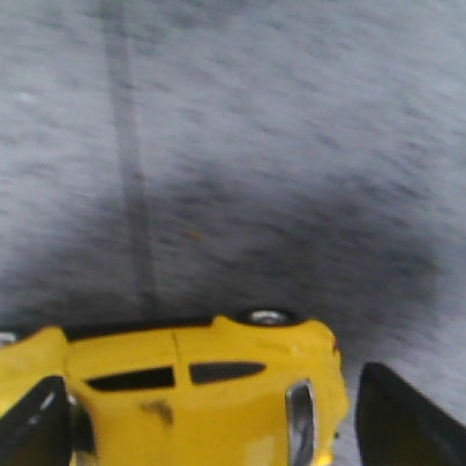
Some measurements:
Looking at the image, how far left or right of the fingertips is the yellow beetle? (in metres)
0.004 to the left
